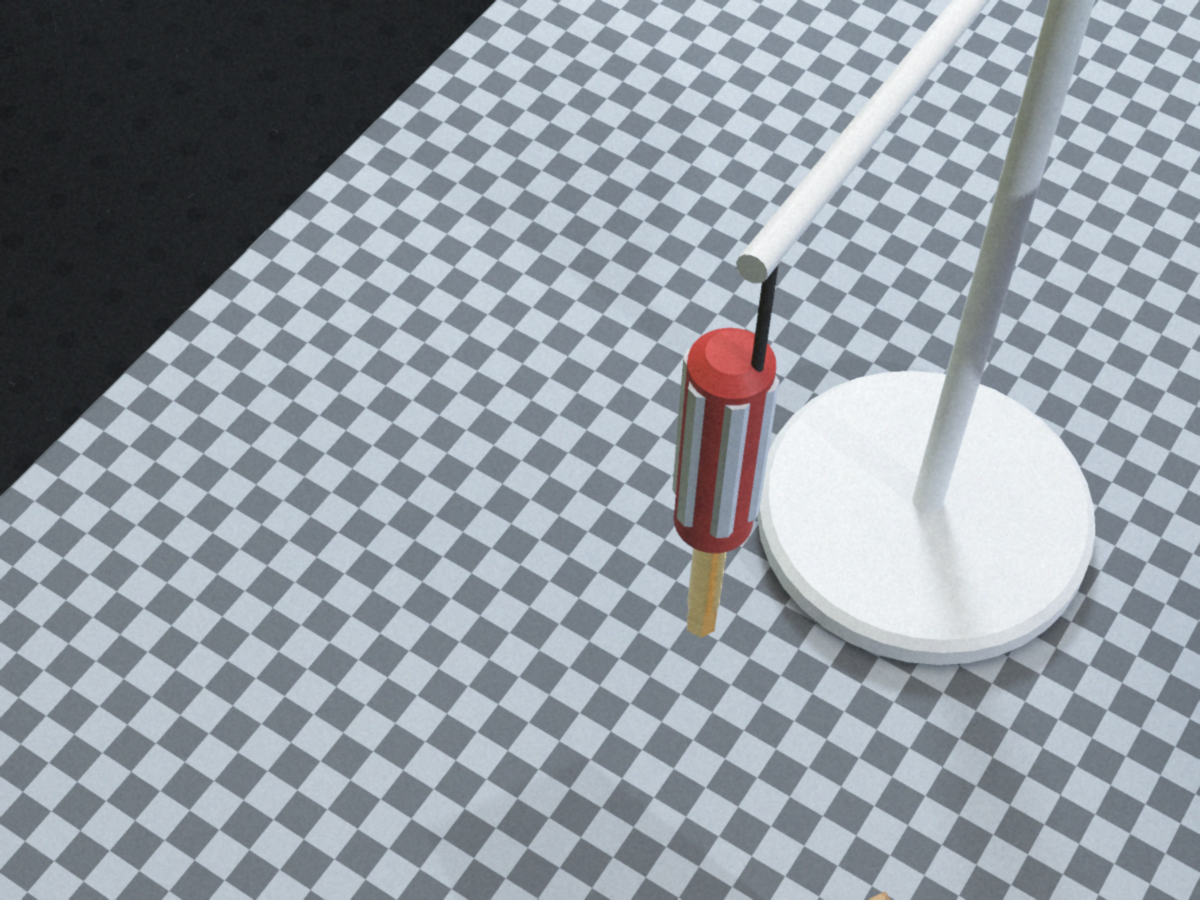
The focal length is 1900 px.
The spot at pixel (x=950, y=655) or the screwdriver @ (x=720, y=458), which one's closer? the screwdriver @ (x=720, y=458)
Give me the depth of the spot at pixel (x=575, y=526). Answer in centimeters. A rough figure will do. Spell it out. sixty-four centimetres
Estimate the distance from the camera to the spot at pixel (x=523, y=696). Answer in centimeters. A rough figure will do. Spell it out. sixty centimetres
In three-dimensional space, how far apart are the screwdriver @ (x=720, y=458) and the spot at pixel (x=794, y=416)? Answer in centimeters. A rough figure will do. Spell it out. thirty-one centimetres
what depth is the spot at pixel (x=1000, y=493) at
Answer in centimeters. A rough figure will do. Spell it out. sixty-three centimetres
